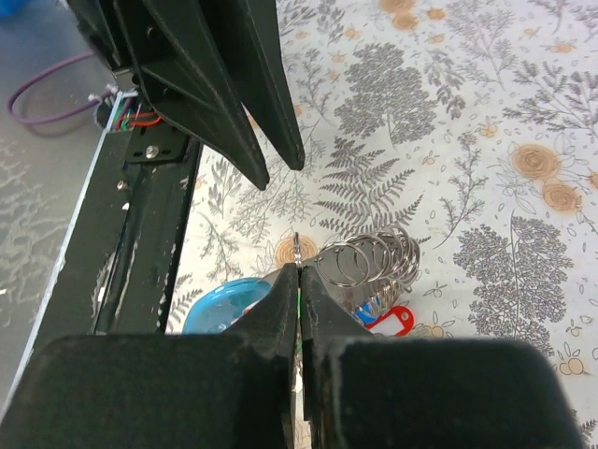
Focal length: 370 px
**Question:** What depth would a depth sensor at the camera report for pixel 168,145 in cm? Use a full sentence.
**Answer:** Pixel 168,145 sits 40.6 centimetres from the camera.

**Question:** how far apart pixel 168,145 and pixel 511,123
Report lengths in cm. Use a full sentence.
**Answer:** distance from pixel 168,145 to pixel 511,123 is roughly 35.8 centimetres

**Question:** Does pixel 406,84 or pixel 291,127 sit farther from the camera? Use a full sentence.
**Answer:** Looking at pixel 406,84 and pixel 291,127, the one further back is pixel 406,84.

